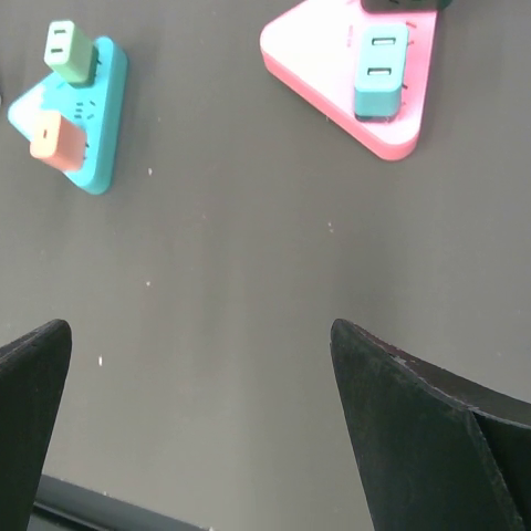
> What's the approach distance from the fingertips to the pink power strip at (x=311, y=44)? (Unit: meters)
0.233 metres
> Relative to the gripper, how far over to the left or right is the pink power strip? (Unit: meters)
Right 0.074 metres
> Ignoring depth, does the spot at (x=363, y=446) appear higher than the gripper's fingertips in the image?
No
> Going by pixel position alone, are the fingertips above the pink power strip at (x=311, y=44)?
No
